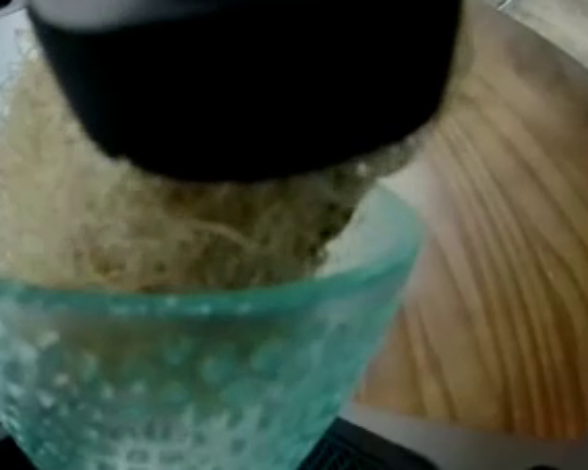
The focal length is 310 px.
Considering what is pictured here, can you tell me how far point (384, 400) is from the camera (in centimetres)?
23.6

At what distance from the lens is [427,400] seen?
21.7 centimetres

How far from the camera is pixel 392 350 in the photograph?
257 millimetres

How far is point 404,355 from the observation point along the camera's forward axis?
0.816 feet

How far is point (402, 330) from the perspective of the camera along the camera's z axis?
0.262 meters
